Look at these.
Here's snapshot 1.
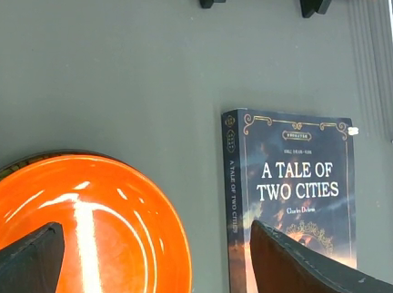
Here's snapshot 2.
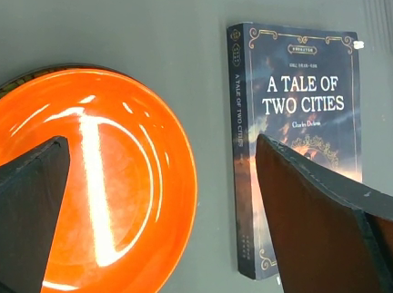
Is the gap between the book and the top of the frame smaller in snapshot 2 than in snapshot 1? Yes.
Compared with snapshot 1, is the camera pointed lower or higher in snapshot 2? Lower.
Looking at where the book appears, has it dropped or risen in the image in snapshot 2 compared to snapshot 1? Risen.
